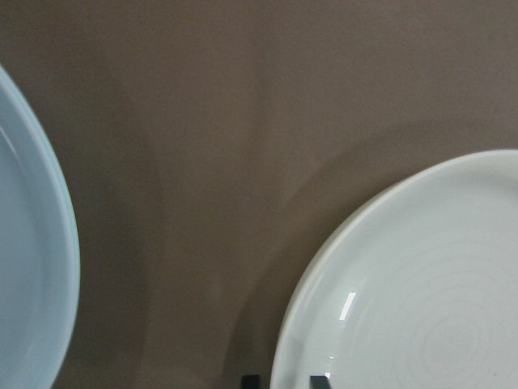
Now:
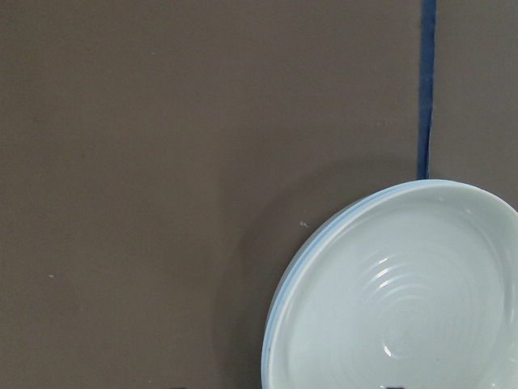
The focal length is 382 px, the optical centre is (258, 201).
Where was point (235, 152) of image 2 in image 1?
out of view
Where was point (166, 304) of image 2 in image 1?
out of view
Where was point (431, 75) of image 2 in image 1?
out of view
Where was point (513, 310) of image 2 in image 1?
[45, 331]
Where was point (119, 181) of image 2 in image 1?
out of view
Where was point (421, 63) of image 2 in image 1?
out of view
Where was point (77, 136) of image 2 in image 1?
out of view
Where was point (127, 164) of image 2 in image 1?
out of view
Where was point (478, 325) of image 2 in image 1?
out of view
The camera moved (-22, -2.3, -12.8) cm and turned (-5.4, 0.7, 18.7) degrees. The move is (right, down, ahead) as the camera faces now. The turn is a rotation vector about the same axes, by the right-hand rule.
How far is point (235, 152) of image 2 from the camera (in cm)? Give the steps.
In image 1: out of view, so can't triangulate
Depth ≈ 19.1 cm
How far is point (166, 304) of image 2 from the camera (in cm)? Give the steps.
In image 1: out of view, so can't triangulate
Depth ≈ 19.4 cm
